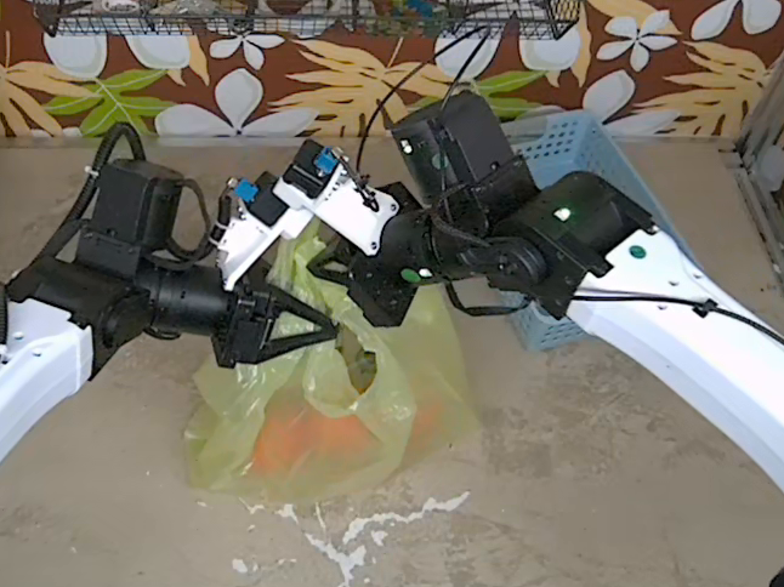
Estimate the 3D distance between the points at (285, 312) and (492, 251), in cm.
20.8
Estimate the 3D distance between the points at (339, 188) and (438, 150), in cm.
9.0
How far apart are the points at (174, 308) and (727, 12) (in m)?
0.833
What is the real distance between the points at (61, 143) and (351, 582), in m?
0.734
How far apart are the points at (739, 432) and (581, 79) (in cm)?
78.4
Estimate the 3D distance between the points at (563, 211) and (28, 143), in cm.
91.9
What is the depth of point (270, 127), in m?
1.253
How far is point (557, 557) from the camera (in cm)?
87.5
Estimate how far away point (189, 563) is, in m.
0.877
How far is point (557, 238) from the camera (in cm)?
52.8
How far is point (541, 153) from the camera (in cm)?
118.3
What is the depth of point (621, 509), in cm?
91.4
